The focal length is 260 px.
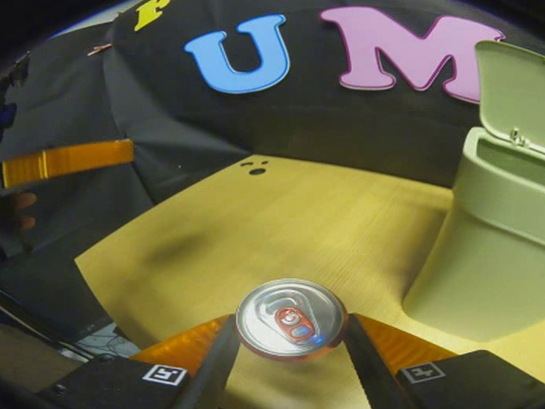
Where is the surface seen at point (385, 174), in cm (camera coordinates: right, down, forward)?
(32.9, -10.6, 66.3)

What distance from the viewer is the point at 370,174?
0.71m

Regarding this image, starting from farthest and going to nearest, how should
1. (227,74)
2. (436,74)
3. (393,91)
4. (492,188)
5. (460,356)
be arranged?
(227,74) → (393,91) → (436,74) → (492,188) → (460,356)

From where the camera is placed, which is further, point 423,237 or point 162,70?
point 162,70

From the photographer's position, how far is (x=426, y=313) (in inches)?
9.29

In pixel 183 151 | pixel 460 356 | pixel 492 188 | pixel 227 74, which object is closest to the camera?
pixel 460 356

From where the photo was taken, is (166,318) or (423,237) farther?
(423,237)

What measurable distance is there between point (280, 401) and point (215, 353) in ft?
0.71

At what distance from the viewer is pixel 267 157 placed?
0.97m

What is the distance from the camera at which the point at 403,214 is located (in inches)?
19.70

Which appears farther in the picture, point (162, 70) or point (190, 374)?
point (162, 70)

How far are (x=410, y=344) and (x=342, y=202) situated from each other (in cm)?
52.2

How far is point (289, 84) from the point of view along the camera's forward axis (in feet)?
1.79

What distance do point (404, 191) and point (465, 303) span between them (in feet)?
1.55

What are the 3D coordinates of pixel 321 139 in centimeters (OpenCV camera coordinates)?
(13.8, -21.4, 67.5)

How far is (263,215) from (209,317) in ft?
1.04

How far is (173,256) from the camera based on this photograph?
0.49 meters

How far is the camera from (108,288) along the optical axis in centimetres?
41.3

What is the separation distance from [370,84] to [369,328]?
51.2 cm

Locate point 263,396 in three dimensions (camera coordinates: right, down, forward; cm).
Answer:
(-1.6, 25.8, 21.0)

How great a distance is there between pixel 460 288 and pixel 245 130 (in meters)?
0.81

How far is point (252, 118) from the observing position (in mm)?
732

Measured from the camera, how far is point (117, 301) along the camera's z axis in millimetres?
379
